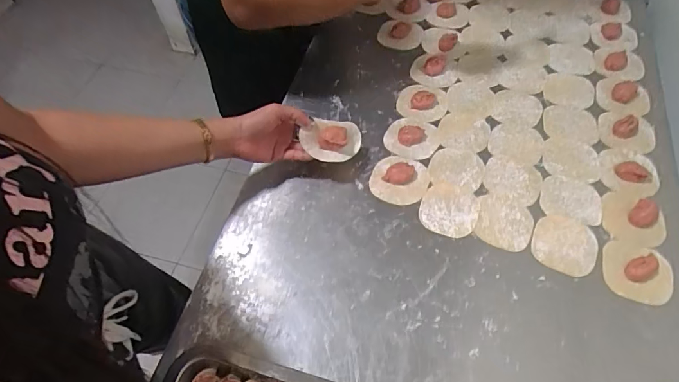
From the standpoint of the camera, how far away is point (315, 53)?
773mm

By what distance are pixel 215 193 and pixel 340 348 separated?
1.077 meters

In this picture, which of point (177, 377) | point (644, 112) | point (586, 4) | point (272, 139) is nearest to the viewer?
point (177, 377)

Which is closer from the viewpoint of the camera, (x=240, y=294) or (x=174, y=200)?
(x=240, y=294)

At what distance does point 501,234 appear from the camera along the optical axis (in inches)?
21.56

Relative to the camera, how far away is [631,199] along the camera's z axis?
574 millimetres

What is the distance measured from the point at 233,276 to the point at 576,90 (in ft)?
1.990

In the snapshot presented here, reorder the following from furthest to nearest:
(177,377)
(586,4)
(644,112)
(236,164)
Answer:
(236,164) → (586,4) → (644,112) → (177,377)

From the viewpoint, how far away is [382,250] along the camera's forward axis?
54.6cm

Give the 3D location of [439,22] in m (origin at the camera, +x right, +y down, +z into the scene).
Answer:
(0.183, -0.308, 0.768)

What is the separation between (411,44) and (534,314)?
0.498 metres

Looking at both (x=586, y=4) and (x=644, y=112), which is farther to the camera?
(x=586, y=4)

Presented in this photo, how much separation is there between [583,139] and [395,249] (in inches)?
13.48

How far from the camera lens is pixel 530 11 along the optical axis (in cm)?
78.4

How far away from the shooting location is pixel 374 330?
19.53 inches

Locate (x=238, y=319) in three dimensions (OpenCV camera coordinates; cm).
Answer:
(-11.9, 15.2, 49.7)

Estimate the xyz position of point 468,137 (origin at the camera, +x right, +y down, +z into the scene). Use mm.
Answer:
(195, -81, 636)

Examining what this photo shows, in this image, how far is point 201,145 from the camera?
50.1 cm

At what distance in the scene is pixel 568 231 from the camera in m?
0.553

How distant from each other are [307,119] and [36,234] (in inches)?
14.43

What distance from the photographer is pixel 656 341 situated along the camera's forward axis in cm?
47.8

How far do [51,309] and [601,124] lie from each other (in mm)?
718

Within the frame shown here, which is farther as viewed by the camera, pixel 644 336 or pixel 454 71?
pixel 454 71
